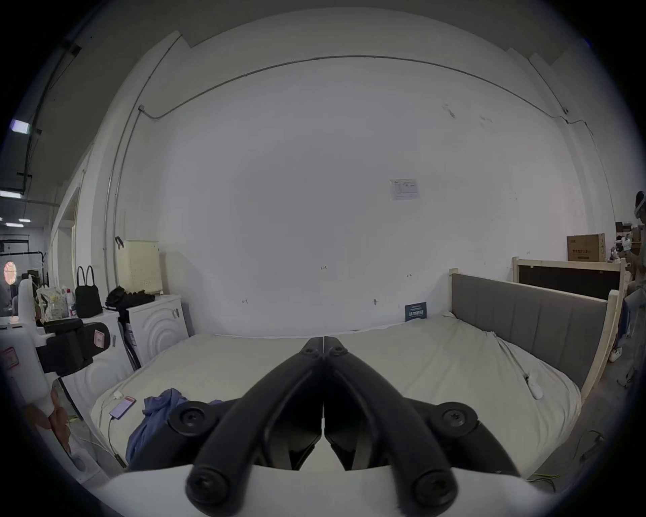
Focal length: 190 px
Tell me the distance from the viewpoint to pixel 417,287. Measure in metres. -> approximately 1.280 m
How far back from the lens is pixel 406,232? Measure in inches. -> approximately 50.5 in
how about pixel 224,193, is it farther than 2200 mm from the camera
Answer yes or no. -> no
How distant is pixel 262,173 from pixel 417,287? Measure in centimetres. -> approximately 145.9 cm
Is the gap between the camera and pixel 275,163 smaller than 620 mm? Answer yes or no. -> no
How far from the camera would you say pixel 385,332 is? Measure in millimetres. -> approximately 1140 mm
